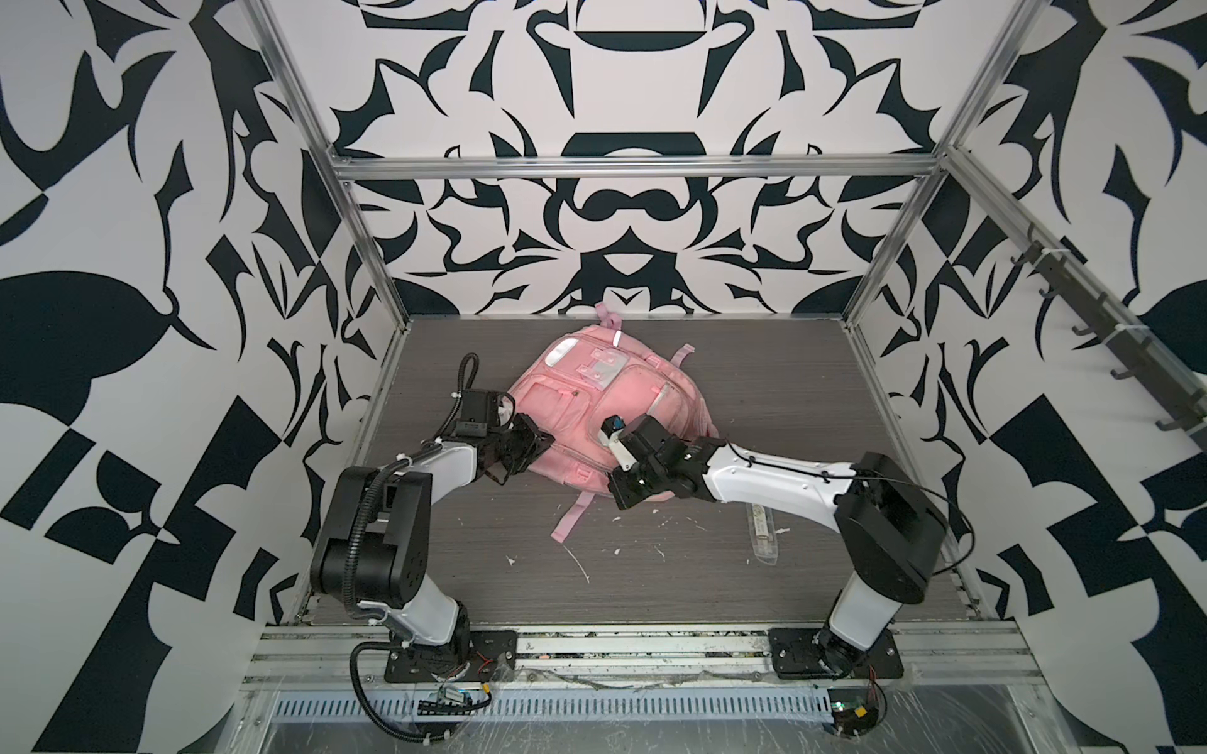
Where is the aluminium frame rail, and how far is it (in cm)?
(295, 658), 76.6 cm
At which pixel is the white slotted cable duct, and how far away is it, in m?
(398, 708), 0.713 m
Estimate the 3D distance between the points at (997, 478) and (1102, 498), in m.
0.126
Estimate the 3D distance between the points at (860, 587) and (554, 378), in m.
0.658
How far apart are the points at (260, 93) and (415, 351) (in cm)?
59.7
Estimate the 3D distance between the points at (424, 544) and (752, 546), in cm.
60.0
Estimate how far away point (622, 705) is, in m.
0.717
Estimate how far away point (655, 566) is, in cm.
85.6
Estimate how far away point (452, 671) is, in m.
0.699
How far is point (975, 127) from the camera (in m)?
0.878
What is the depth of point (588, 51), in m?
0.811
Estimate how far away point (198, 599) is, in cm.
65.3
